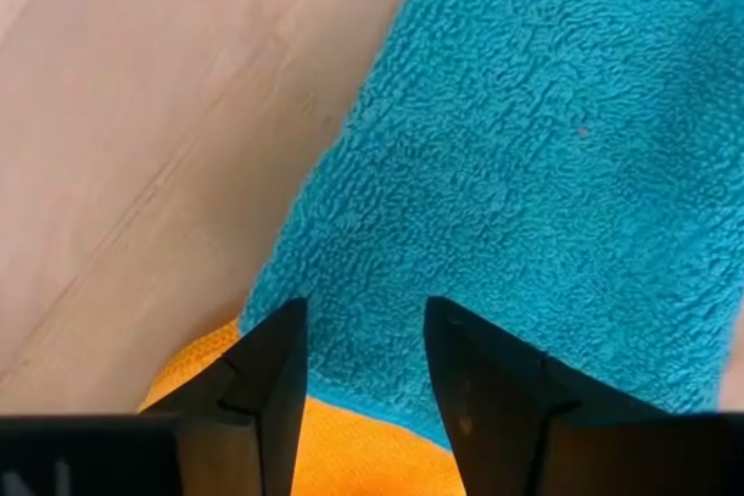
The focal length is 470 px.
the orange towel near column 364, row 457 vert. offset from the gripper's centerline, wrist cam = Down by 6.5 cm.
the orange towel approach depth from the gripper tips = 2.4 cm.
